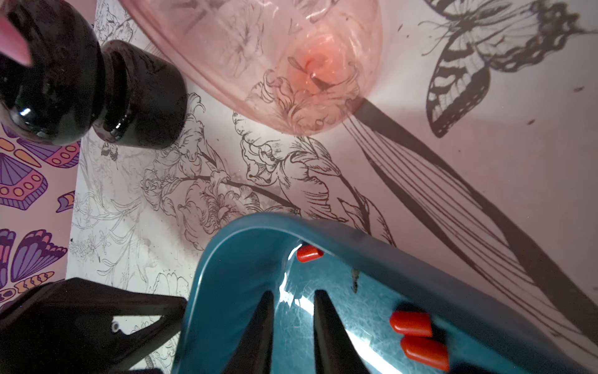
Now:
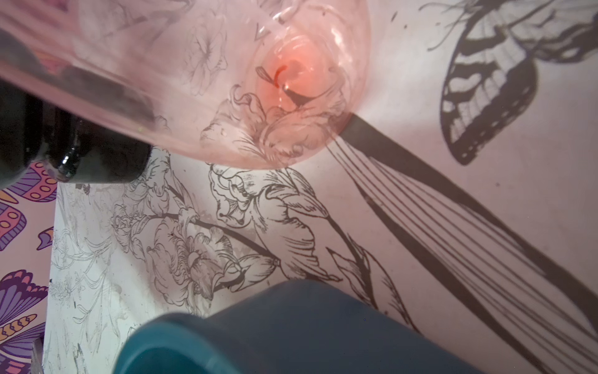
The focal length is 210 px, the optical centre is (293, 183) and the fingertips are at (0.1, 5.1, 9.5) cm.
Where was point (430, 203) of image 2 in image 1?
[414, 164]
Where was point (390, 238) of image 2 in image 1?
[385, 188]
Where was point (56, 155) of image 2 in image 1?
[111, 121]
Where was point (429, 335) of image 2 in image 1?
[405, 250]
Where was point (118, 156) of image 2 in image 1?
[152, 125]
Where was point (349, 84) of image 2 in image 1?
[363, 76]
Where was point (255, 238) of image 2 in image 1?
[280, 193]
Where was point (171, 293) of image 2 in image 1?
[201, 241]
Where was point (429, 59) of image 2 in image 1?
[422, 62]
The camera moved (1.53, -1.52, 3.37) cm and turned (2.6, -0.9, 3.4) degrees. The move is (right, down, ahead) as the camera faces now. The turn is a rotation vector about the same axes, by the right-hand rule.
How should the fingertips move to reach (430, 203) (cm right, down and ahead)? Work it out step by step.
Match in image 1: (414, 164)
Lens distortion: small, but non-square pixels can throw off triangulation
Estimated depth: about 7.8 cm
Right of the camera = (x - centre x) * depth / focal length = (430 - 293) * 7.8 / 210 = 5.1 cm
Down from the camera = (y - centre y) * depth / focal length = (203 - 183) * 7.8 / 210 = 0.7 cm
Offset = (right, down, depth) - fingertips = (5.1, 0.7, 7.8) - (0.1, 5.1, 9.5) = (5.0, -4.4, -1.7) cm
If I closed now, would that point be between the fingertips? no
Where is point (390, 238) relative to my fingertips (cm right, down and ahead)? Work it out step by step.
Match in image 1: (385, 188)
Lens distortion: small
With the camera's turn undone = (385, 188) rotated by (-2.6, 0.9, -3.4) degrees = (390, 192)
Shift in y = 192 - 238 = -46 px
Pixels from centre = 192 - 183 = 9 px
Depth = (focal length * move down - pixels from centre * move ahead) / shift = (210 * (-1.52) - 9 * 3.37) / (-46) = (-319.2 - 30.33) / (-46) = -349.53 / (-46) = 7.6 cm
Right of the camera = (x - centre x) * depth / focal length = (390 - 293) * 7.6 / 210 = 3.5 cm
Down from the camera = (y - centre y) * depth / focal length = (238 - 183) * 7.6 / 210 = 2.0 cm
Offset = (right, down, depth) - fingertips = (3.5, 2.0, 7.6) - (0.1, 5.1, 9.5) = (3.4, -3.1, -1.9) cm
If I closed now, would that point be between the fingertips? no
